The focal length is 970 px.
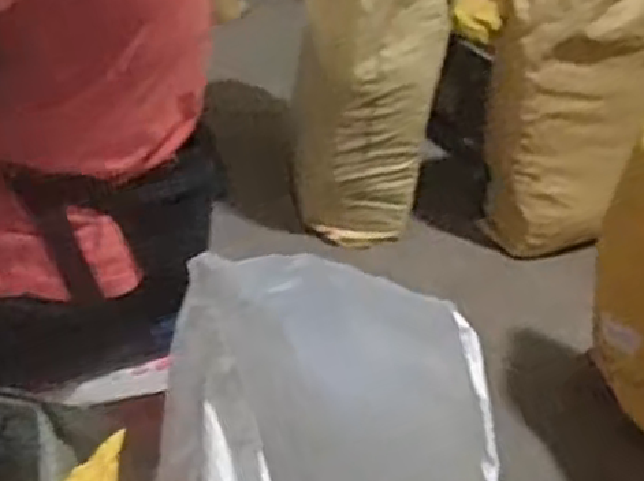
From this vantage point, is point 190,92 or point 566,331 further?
point 566,331

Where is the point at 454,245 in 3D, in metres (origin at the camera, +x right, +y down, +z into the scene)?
(0.244, 0.009, 1.774)

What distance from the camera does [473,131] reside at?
2064 mm

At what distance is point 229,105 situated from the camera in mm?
1801

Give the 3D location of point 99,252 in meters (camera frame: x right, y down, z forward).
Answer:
(-0.177, 0.009, 0.771)

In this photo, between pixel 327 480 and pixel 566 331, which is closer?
pixel 327 480

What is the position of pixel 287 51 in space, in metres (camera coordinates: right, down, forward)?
(-0.094, -0.523, 2.676)

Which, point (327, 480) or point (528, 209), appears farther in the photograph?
point (528, 209)

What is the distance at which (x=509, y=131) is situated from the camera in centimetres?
170.5

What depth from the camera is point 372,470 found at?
0.870m

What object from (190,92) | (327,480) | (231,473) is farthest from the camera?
(327,480)

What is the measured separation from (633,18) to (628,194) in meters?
0.554

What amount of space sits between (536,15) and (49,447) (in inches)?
46.97

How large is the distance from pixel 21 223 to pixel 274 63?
2.002 m

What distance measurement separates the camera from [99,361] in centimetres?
84.4

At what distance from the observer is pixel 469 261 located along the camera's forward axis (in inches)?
69.71

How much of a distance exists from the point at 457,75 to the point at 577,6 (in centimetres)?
73.4

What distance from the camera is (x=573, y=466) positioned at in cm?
145.1

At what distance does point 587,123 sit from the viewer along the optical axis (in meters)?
1.610

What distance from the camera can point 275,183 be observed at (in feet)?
6.088

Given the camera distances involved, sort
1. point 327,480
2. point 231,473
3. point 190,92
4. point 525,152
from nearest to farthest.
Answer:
point 231,473
point 190,92
point 327,480
point 525,152

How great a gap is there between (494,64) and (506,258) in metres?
0.349

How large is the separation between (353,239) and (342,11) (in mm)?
447
